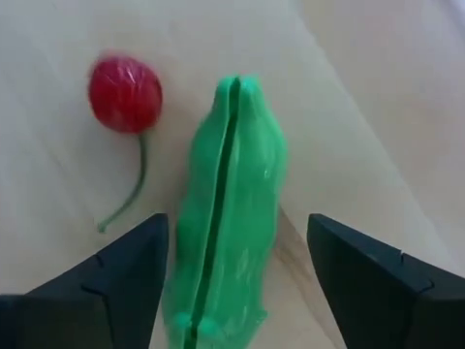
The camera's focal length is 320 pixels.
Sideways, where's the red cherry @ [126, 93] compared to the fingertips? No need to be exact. Left 4 centimetres
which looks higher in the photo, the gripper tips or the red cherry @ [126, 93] The red cherry @ [126, 93]
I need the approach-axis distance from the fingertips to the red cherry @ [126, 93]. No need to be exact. About 1 centimetre
